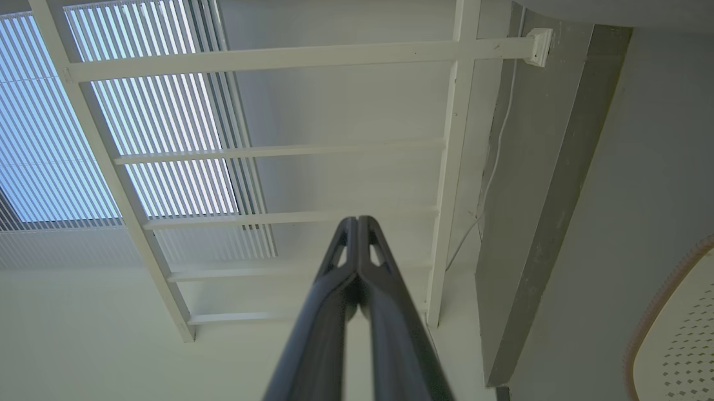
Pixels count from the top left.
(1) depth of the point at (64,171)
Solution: 41.1 inches.
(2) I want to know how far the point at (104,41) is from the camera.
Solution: 30.5 inches.
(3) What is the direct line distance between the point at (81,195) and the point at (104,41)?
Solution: 24.4 inches.
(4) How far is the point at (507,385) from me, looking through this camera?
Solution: 40.4 inches.
